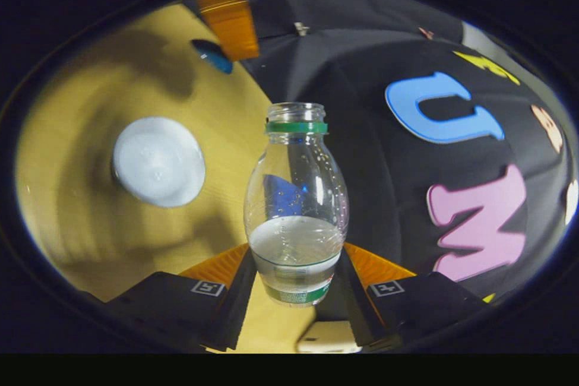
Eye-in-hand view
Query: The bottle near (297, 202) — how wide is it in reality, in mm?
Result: 61
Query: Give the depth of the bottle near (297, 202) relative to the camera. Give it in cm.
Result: 9.4
